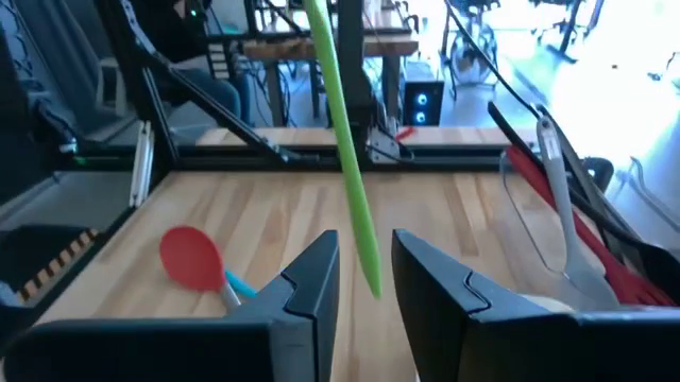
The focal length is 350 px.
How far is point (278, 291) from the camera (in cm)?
6.7
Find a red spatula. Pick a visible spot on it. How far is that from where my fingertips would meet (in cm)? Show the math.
Where the fingertips would meet: at (371, 247), depth ≈ 10.9 cm
Red spatula: at (189, 254), depth ≈ 43.6 cm
Ahead = object depth − fingertip depth = 43.6 − 10.9 = 32.7 cm
Right of the fingertips ≈ -19.8 cm
Down from the fingertips ≈ 6.4 cm
Straight-line distance = √(ahead² + right² + down²) = √(32.7² + (-19.8)² + 6.4²) = 38.8 cm
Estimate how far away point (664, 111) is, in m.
2.571
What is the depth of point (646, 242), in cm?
35.5
